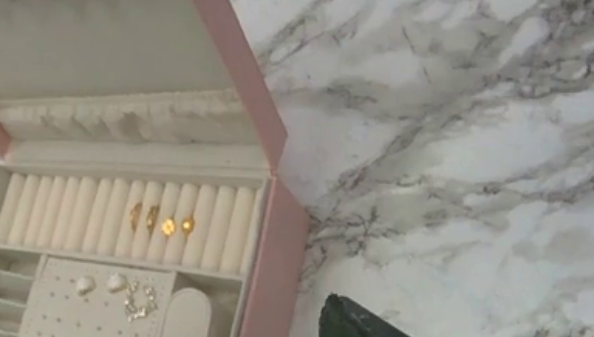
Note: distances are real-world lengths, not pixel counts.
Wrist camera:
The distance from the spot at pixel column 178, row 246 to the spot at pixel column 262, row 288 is 6.2 centimeters.
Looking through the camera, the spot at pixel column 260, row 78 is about 38.4 centimeters away.
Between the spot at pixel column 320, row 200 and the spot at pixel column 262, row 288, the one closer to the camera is the spot at pixel column 262, row 288.
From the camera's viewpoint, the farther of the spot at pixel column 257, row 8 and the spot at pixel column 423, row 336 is the spot at pixel column 257, row 8.
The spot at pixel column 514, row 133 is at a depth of 46.9 centimeters.
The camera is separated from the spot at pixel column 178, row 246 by 42.5 centimeters.
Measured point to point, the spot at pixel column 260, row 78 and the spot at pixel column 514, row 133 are 18.2 centimeters apart.
